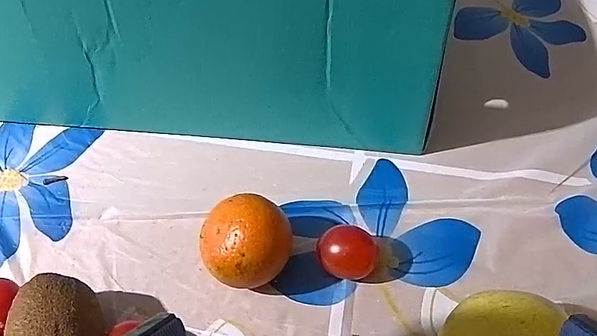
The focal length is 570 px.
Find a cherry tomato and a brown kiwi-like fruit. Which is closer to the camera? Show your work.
Cherry tomato: at (347, 249), depth ≈ 25.1 cm
Brown kiwi-like fruit: at (54, 311), depth ≈ 20.2 cm
Depths: 20.2 < 25.1
Closer: brown kiwi-like fruit
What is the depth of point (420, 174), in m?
0.303
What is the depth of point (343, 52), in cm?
25.4
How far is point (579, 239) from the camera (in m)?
0.284
